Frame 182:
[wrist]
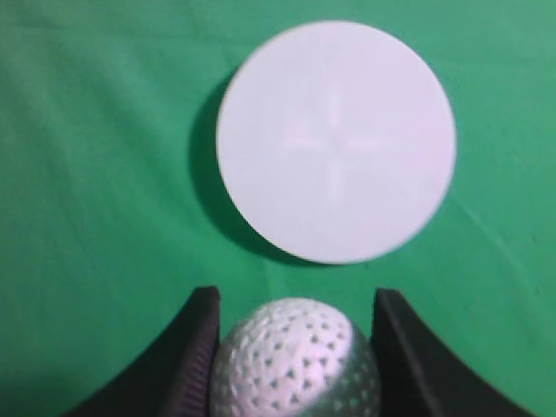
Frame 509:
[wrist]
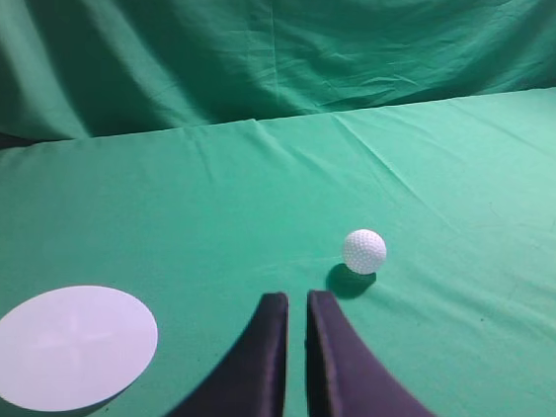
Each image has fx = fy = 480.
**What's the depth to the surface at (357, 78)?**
81.1 centimetres.

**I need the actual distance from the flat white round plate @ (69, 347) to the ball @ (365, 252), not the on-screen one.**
24.3 centimetres.

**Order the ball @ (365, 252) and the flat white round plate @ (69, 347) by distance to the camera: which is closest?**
The flat white round plate.

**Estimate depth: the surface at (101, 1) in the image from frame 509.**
64.3 centimetres.

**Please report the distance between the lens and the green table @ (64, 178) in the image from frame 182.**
28.9 centimetres.

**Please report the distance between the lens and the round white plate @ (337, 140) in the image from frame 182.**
24.7 centimetres.

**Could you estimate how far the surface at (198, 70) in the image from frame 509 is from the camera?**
72.9 centimetres.

